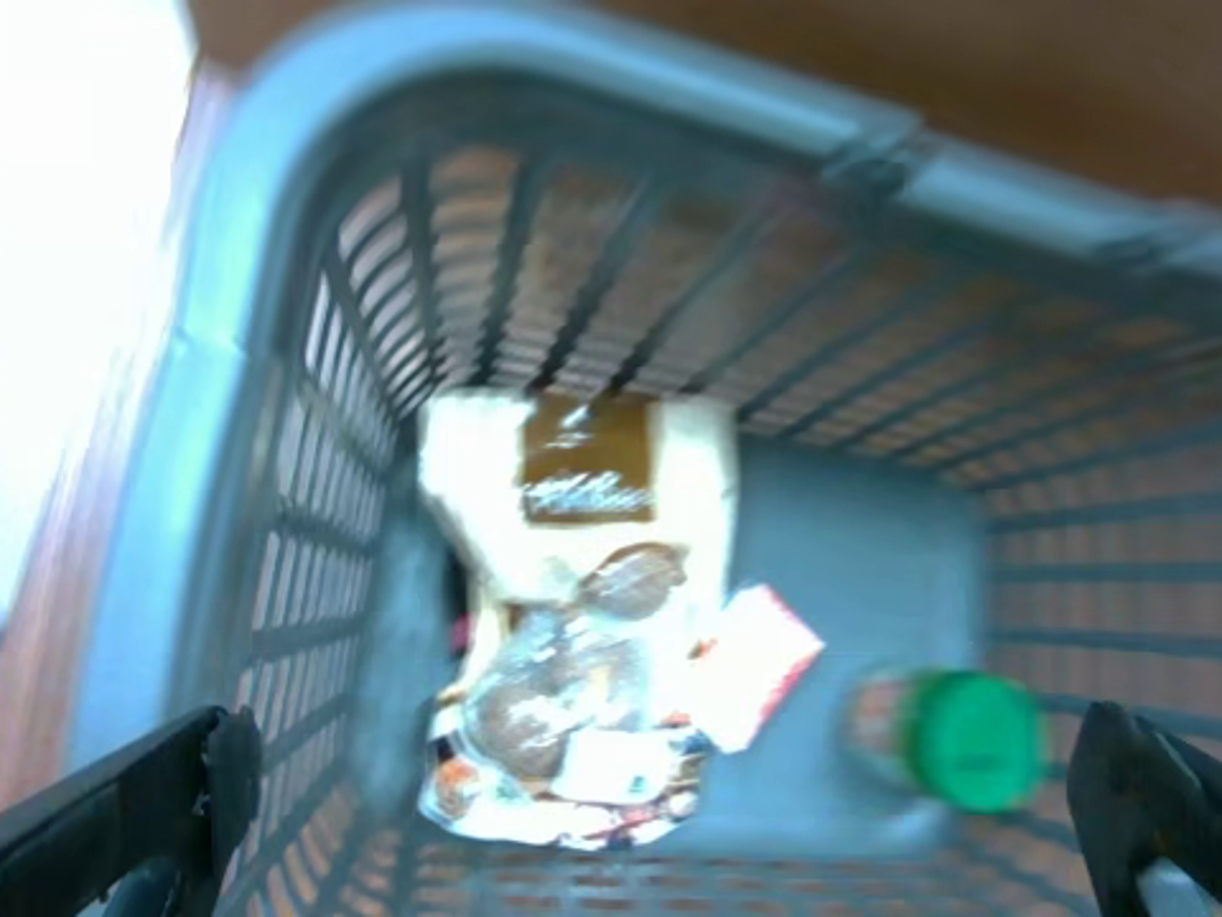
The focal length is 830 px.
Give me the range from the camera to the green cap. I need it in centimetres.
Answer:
40.5 centimetres
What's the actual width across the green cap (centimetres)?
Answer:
7.2 centimetres
